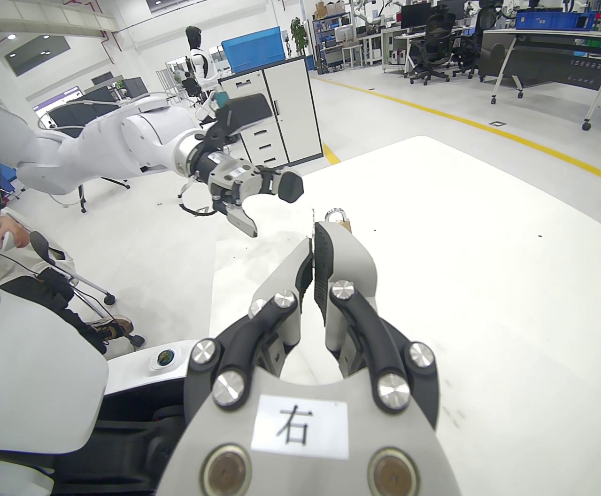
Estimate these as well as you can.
Input: How far is point (490,456) from where the picture was taken, in metres? Digits only.
Output: 0.16
Input: Order point (132,222) and point (333,31) by distance to the camera: which is closest?
Output: point (132,222)
Input: what is distance of point (330,373) to the camera
Give it in metres. Digits only.
Output: 0.25
Input: Guess how far point (487,54) is from the lens. Give it in metres. Digits only.
Output: 2.93
Input: What depth does the camera see point (353,225) at, in metres? Digits only.
Output: 0.42
